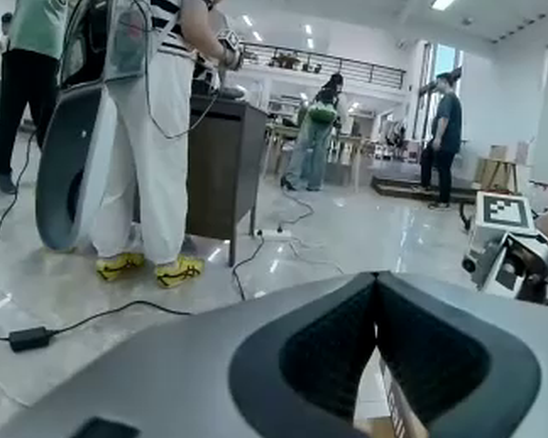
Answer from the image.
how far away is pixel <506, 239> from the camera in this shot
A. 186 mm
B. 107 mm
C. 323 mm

A

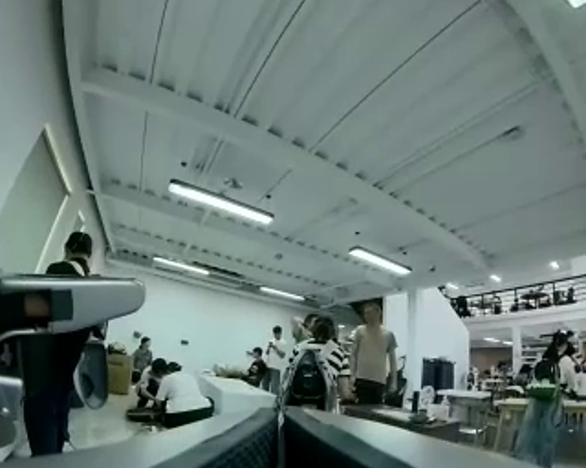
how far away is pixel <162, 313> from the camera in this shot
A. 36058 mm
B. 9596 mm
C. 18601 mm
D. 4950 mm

D

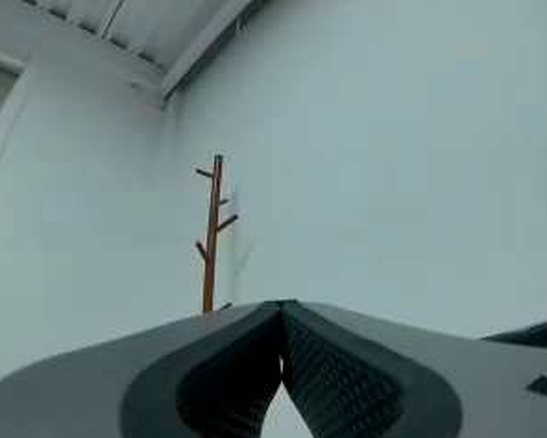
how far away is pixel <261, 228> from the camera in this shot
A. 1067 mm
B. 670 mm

A

